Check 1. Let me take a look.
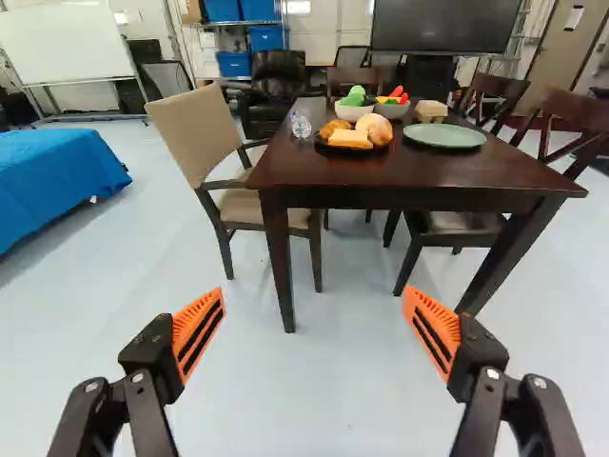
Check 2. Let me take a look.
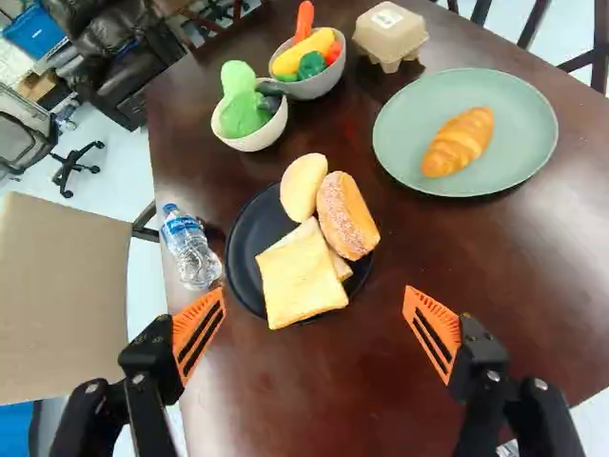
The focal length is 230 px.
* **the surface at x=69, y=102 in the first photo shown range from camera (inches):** 161
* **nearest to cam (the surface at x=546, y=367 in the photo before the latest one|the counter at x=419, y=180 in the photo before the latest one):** counter at x=419, y=180 in the photo before the latest one
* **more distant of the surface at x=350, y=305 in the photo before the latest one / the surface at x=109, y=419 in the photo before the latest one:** surface at x=350, y=305 in the photo before the latest one
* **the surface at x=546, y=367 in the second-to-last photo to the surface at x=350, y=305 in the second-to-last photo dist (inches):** 32
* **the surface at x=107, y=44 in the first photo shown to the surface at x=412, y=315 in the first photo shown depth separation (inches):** 123
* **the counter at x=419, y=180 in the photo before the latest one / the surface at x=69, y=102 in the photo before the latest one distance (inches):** 255
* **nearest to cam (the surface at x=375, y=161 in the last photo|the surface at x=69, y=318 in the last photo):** surface at x=375, y=161 in the last photo
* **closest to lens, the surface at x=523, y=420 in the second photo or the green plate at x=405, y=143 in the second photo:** surface at x=523, y=420 in the second photo
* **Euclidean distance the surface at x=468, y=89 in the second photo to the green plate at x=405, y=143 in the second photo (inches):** 6
